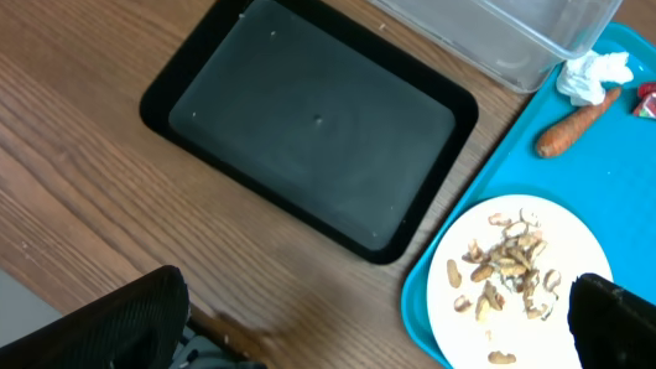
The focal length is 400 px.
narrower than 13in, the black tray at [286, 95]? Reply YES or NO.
YES.

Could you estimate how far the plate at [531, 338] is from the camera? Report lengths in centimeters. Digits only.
38.3

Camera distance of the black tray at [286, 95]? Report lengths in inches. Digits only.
15.7

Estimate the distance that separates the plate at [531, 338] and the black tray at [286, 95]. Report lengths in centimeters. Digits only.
33.4

